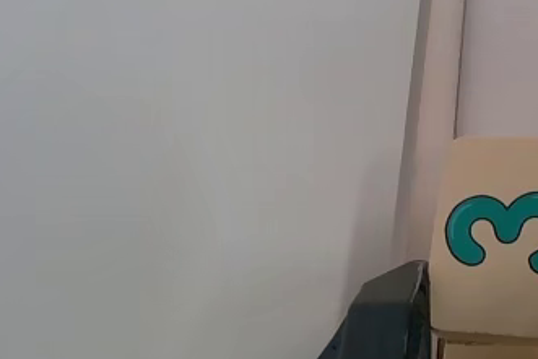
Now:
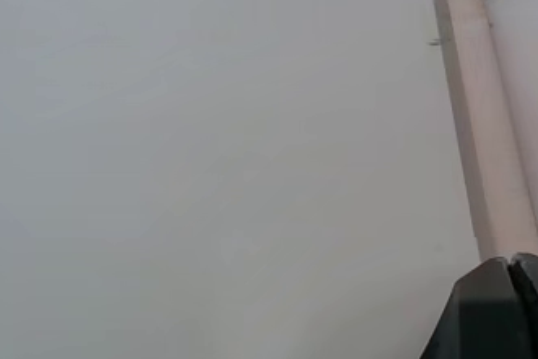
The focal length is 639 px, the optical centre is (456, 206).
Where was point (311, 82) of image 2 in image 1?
out of view
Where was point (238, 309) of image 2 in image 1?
[201, 146]
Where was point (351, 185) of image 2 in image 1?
[317, 68]
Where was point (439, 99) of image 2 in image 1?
[409, 12]
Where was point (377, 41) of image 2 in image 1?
out of view
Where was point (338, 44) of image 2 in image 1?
out of view
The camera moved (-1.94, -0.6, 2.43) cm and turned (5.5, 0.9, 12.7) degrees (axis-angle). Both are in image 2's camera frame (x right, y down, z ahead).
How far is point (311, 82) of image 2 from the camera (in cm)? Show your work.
Same point in image 1: out of view, so can't triangulate
Depth ~ 14.8 cm
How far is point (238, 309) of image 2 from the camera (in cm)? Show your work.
Same point in image 1: (201, 146)
Lens distortion: small
Without the rotation = (201, 146) rotated by (-5.5, -0.9, -12.7) degrees = (189, 266)
Shift in x = 189 - 238 = -49 px
Pixels from centre = 189 - 456 = -267 px
Depth = (focal length * move right - pixels from centre * move ahead) / shift = (639 * (-1.94) - (-267) * 2.43) / (-49) = (-1239.66 - (-648.81)) / (-49) = -590.85 / (-49) = 12.1 cm
